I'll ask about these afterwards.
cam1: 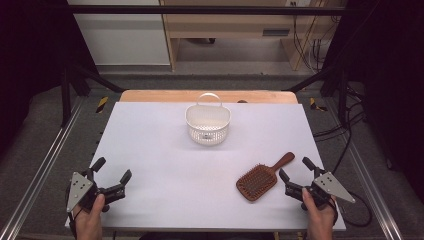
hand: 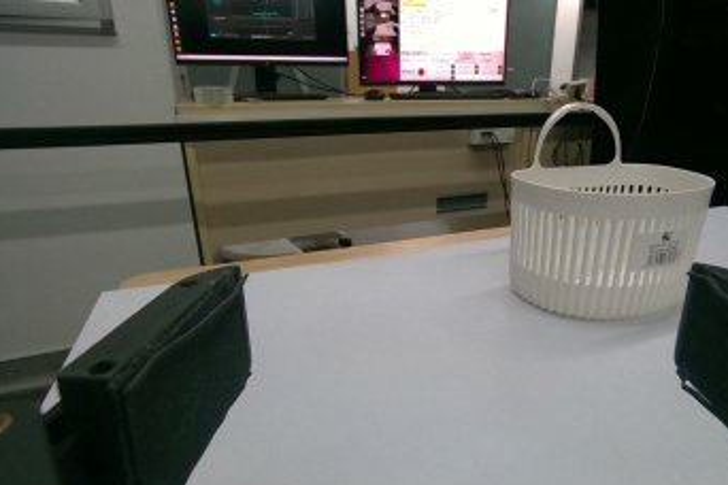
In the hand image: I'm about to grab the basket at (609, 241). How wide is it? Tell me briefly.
Best guess: 145 mm.
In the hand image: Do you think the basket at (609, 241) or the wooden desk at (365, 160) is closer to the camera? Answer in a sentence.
That would be the basket.
